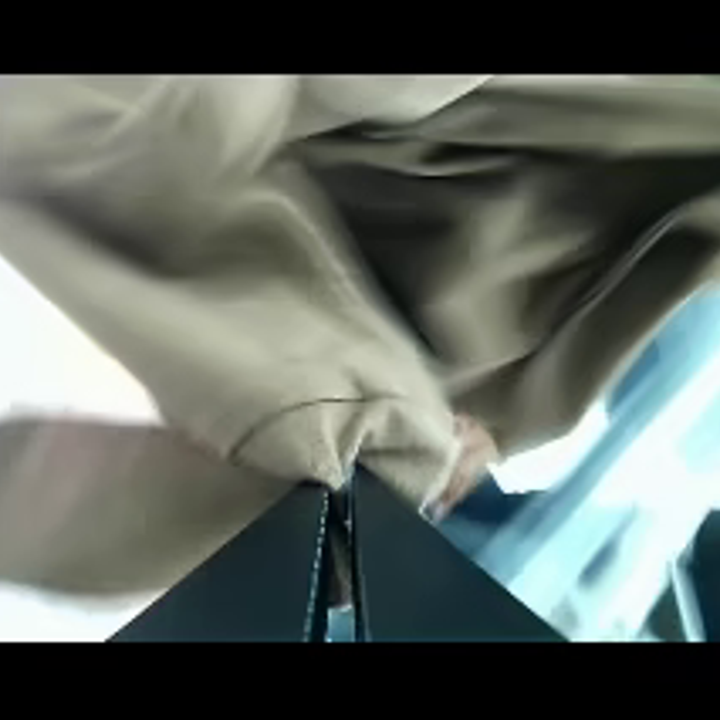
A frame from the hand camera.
Query: Distance of the spot at pixel 515,508 from the lens? Reply in plain English.
Result: Estimated at 603 mm.
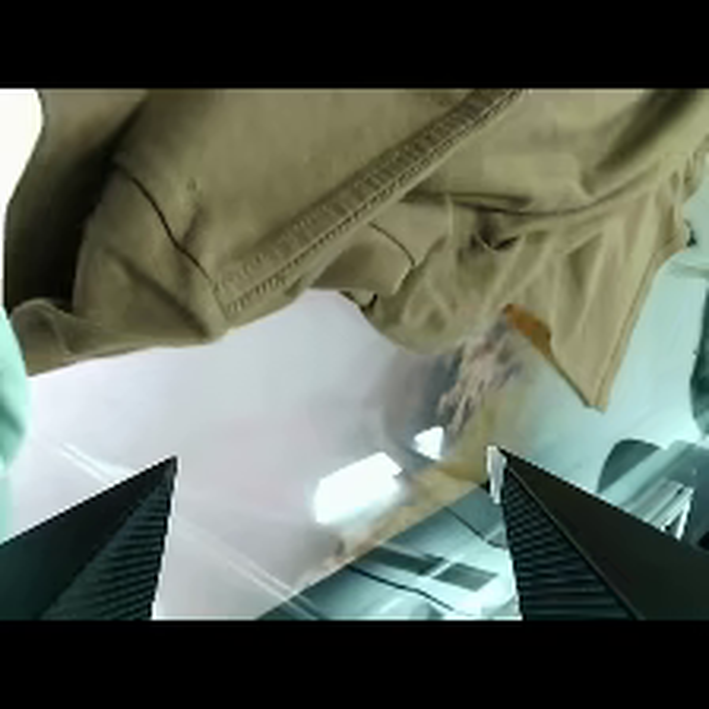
Query: Distance of the spot at pixel 697,276 from the lens? Reply in plain English.
Result: Estimated at 778 mm.
